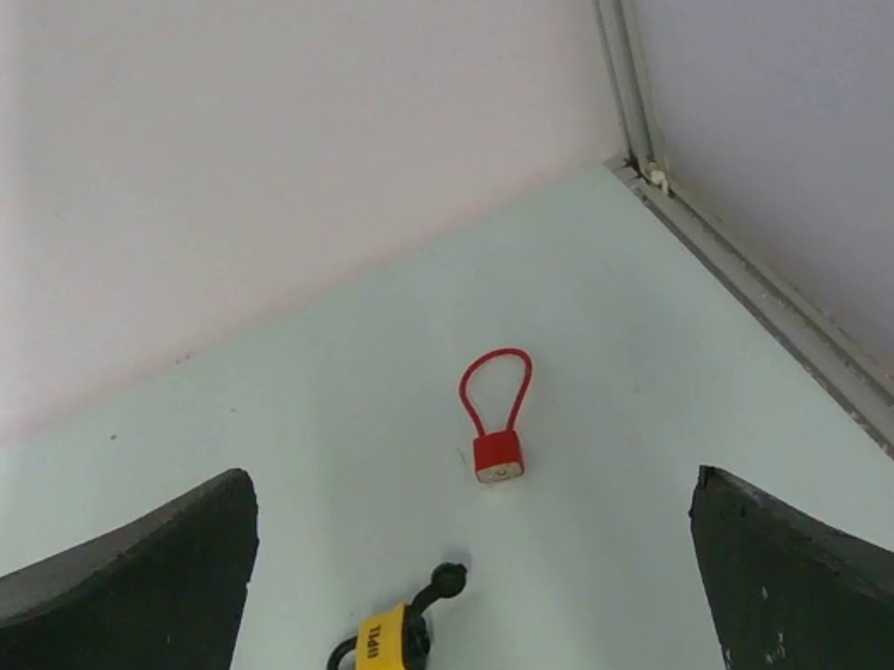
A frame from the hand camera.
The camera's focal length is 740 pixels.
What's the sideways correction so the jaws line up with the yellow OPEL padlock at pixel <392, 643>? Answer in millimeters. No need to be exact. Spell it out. Left: forty-nine millimetres
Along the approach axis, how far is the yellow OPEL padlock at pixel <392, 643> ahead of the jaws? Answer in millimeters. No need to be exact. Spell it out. Eighty-two millimetres
